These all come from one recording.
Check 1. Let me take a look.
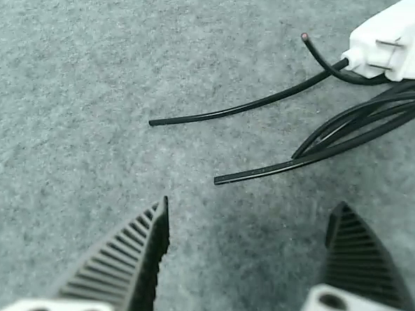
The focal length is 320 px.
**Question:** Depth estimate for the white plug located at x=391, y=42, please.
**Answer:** 15 cm from the camera.

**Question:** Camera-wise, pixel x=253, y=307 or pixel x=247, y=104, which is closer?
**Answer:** Pixel x=253, y=307, by the look of it.

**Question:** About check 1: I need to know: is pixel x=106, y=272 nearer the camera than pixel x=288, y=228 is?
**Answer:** yes

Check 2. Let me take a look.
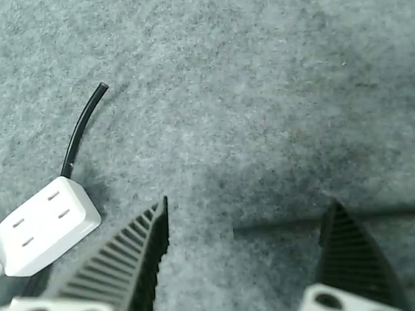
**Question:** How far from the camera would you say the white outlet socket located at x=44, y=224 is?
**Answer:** 14 cm or so.

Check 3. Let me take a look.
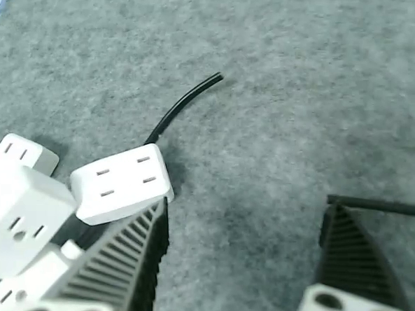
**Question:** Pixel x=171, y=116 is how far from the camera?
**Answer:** Maybe 17 cm.

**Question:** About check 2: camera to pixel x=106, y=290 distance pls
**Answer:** Roughly 8 cm from the viewpoint.

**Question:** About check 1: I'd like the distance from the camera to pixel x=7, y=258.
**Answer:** It's roughly 17 cm from the lens.

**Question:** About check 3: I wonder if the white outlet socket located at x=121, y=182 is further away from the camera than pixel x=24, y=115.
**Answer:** no

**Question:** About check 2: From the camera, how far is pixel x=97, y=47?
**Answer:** The depth is 19 cm.

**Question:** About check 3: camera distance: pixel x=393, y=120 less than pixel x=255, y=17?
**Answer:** yes

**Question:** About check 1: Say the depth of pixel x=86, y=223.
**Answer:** About 17 cm.

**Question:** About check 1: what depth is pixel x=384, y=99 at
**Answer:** 16 cm from the camera.

